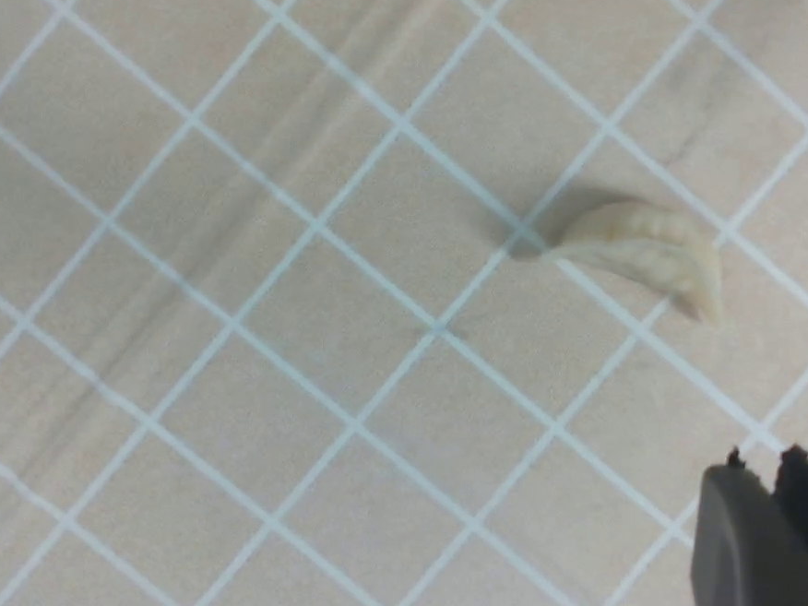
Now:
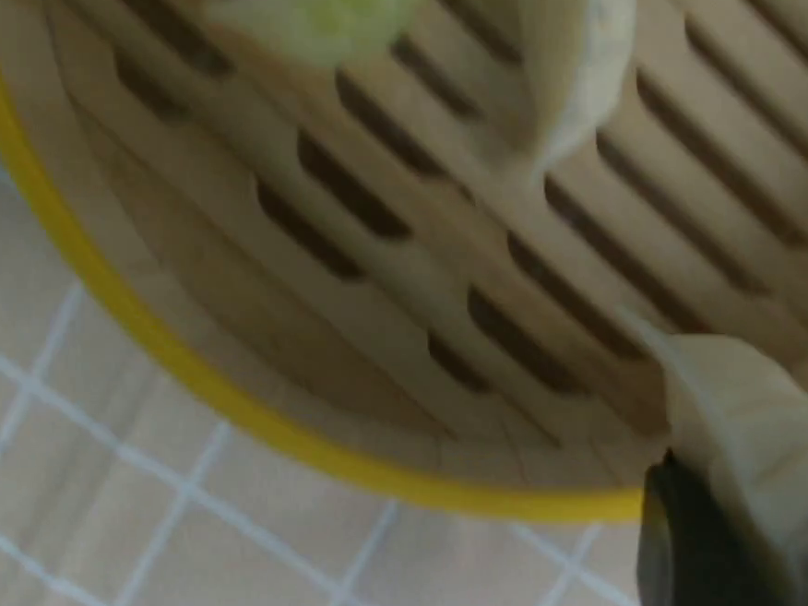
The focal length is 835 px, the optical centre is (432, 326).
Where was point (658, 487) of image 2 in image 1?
on the gripper
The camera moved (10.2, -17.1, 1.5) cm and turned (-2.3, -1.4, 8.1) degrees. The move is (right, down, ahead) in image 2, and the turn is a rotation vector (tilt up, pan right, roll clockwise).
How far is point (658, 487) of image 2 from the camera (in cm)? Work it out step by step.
Same point in image 1: it moves with the camera, so can't triangulate
Estimated depth: about 10.2 cm
